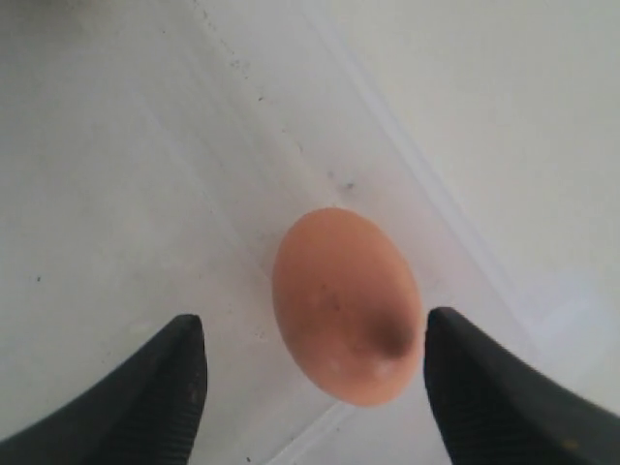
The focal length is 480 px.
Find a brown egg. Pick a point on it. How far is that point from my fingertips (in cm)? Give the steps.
Where the fingertips would meet: at (314, 348), depth ~ 12.0 cm
Brown egg: at (347, 305), depth ~ 12.7 cm
Forward = object depth - fingertip depth = 12.7 - 12.0 = 0.7 cm
Right of the fingertips ~ 0.9 cm
Down from the fingertips ~ -0.9 cm
Straight-line distance = sqrt(forward**2 + right**2 + down**2) = sqrt(0.7**2 + 0.9**2 + (-0.9)**2) = 1.5 cm
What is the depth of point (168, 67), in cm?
17.3
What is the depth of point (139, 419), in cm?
7.9
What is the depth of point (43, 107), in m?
0.162
